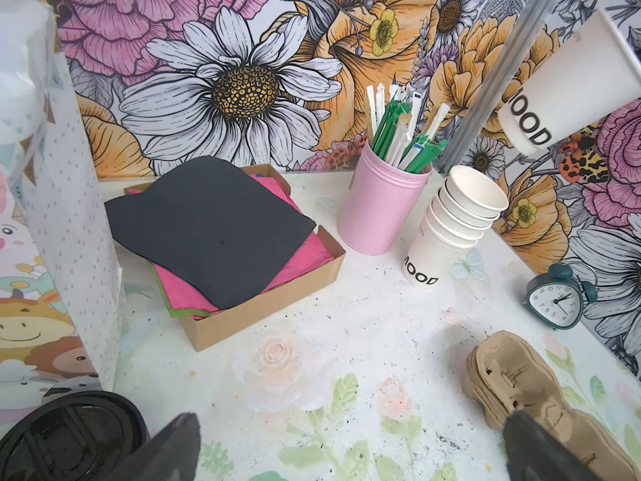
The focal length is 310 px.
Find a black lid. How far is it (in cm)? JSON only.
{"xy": [58, 458], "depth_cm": 20.6}
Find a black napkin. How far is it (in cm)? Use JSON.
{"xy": [208, 231], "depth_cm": 37.4}
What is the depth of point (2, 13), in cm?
15.4
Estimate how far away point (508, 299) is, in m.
0.570
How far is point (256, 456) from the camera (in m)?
0.292
